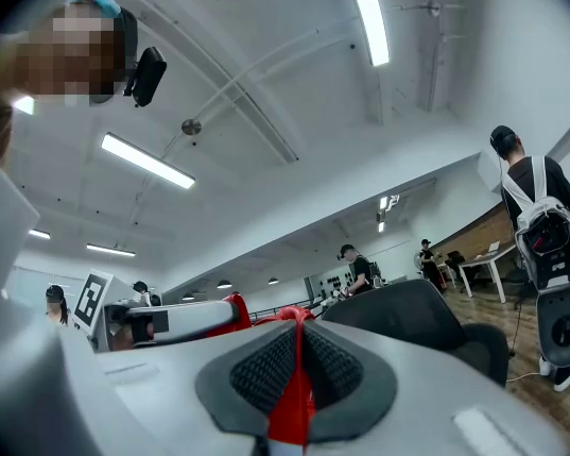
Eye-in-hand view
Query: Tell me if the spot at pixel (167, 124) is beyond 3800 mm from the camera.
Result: no
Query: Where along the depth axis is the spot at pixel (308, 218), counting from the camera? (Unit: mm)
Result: 2353 mm
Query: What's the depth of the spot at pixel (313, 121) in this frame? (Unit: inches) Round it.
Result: 88 in
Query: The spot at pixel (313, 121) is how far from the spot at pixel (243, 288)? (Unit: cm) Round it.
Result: 563 cm
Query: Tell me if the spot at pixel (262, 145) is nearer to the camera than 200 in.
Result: yes
